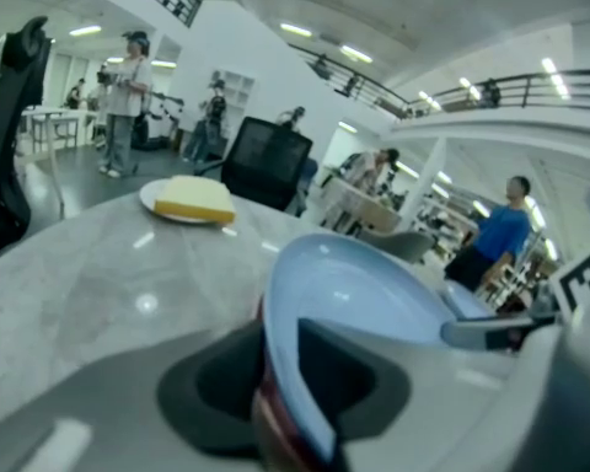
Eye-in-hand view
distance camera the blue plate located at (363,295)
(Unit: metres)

0.168 metres.

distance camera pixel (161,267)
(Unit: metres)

0.159 metres.

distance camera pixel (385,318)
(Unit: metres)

0.163 metres.

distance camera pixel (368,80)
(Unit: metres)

4.034 metres.

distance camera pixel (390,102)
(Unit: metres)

4.403 metres.

